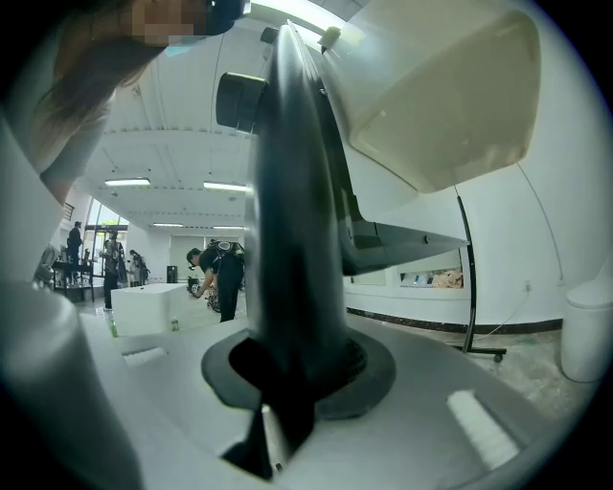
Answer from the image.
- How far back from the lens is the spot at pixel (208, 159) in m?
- Maybe 2.13 m.
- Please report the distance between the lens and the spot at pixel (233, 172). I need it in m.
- 2.65 m or so.
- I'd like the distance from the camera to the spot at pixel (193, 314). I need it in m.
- About 2.15 m.
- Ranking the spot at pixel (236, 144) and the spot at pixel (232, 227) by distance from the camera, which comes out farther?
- Probably the spot at pixel (232, 227).
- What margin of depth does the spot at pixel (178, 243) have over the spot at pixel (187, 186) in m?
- About 2.46 m.
